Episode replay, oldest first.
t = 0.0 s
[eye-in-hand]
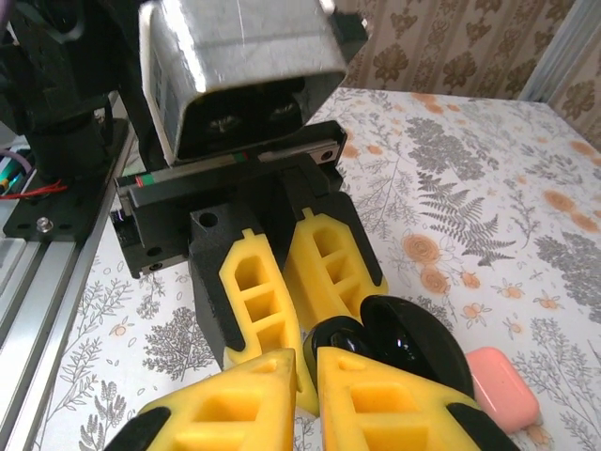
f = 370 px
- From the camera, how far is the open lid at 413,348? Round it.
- The camera is separated from the open lid at 413,348 by 10 centimeters.
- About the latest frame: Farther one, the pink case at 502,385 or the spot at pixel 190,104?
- Measured from the camera, the farther of the pink case at 502,385 and the spot at pixel 190,104 is the pink case at 502,385.
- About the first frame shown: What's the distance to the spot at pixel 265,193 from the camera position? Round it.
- The depth of the spot at pixel 265,193 is 15 centimeters.
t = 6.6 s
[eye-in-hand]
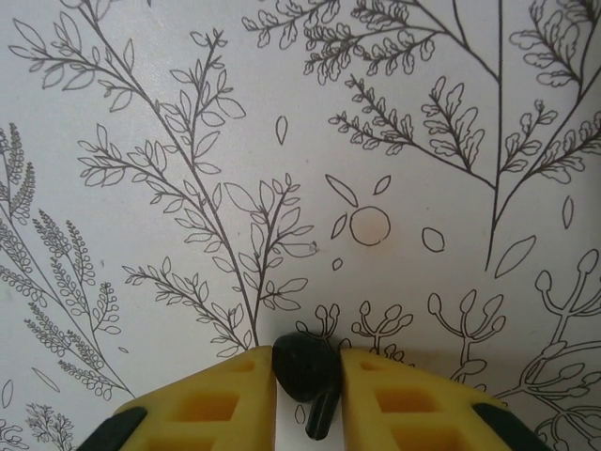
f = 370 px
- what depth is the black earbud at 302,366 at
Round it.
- Looking through the camera, the black earbud at 302,366 is about 9 centimeters away.
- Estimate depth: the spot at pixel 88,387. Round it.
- The estimated depth of the spot at pixel 88,387 from the camera is 11 centimeters.
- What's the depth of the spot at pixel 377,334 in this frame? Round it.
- From where the picture was taken, the spot at pixel 377,334 is about 9 centimeters away.
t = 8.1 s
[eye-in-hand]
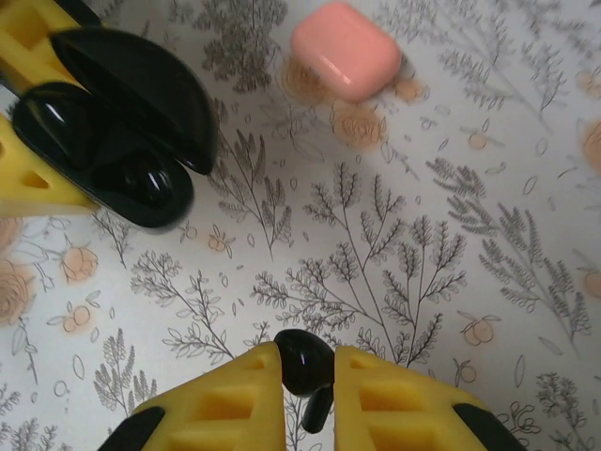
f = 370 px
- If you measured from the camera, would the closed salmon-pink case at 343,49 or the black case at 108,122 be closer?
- Measured from the camera, the closer of the closed salmon-pink case at 343,49 and the black case at 108,122 is the black case.
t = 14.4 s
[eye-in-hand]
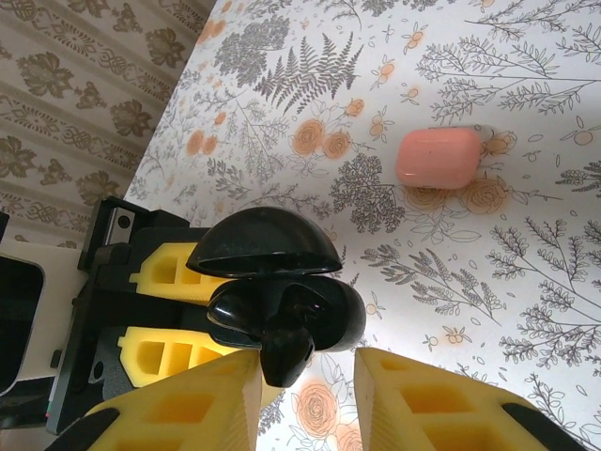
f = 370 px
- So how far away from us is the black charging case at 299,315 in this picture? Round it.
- The distance between the lens and the black charging case at 299,315 is 10 centimeters.
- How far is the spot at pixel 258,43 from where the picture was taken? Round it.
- From the viewpoint of this photo, the spot at pixel 258,43 is 49 centimeters away.
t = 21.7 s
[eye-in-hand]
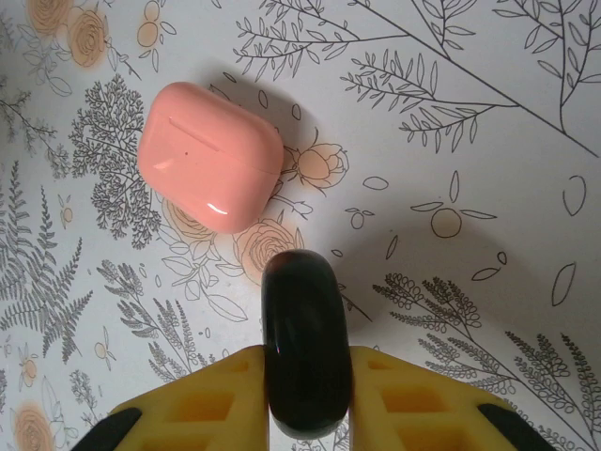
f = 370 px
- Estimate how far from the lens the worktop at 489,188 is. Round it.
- The distance between the lens and the worktop at 489,188 is 11 centimeters.
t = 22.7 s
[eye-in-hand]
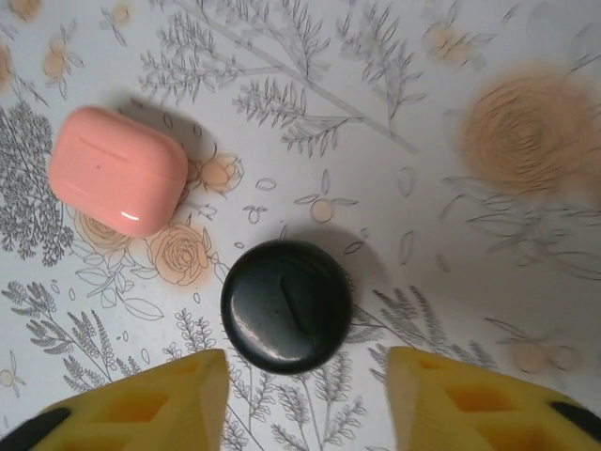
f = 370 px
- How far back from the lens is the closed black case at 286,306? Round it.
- The closed black case at 286,306 is at a depth of 13 centimeters.
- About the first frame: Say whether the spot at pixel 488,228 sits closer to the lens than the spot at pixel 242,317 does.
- no
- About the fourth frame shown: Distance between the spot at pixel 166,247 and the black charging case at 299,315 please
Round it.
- Measured point to point, the spot at pixel 166,247 and the black charging case at 299,315 are 7 centimeters apart.
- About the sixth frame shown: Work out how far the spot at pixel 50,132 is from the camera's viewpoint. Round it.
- In camera coordinates, the spot at pixel 50,132 has a depth of 18 centimeters.
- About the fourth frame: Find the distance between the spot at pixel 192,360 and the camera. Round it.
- The image puts the spot at pixel 192,360 at a depth of 12 centimeters.
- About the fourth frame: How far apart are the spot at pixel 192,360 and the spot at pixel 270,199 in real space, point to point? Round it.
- Straight-line distance, the spot at pixel 192,360 to the spot at pixel 270,199: 28 centimeters.
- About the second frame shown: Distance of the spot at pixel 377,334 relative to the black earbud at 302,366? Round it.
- Straight-line distance, the black earbud at 302,366 to the spot at pixel 377,334: 2 centimeters.
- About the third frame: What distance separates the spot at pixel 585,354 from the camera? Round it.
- Relative to the camera, the spot at pixel 585,354 sits at a depth of 16 centimeters.
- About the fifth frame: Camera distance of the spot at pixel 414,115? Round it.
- The scene depth at the spot at pixel 414,115 is 12 centimeters.
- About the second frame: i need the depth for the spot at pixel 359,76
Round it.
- Seen from the camera, the spot at pixel 359,76 lies at a depth of 7 centimeters.
